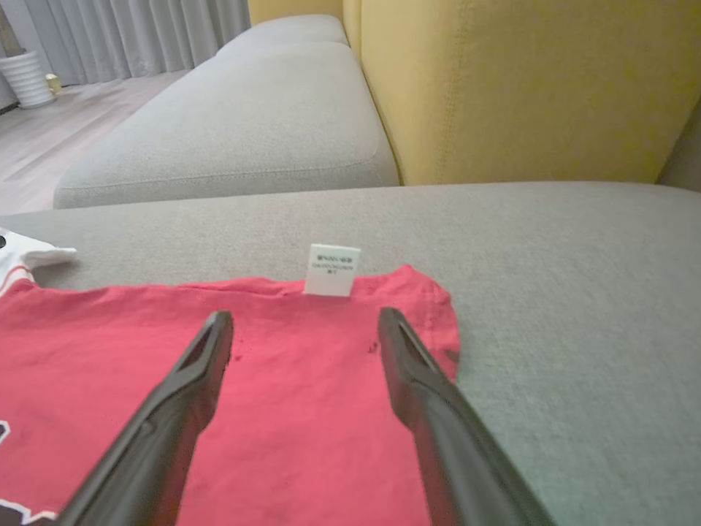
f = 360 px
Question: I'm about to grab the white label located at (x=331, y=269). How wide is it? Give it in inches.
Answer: It measures about 1.0 in.

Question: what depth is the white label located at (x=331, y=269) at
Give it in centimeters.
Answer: About 19.0 cm.

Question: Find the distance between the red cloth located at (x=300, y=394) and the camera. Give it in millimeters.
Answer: Around 176 mm.

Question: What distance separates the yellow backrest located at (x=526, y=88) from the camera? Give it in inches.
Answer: The yellow backrest located at (x=526, y=88) sits about 14.8 in away.

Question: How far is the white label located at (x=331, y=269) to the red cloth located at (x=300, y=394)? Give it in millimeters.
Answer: I'd say 66 mm.

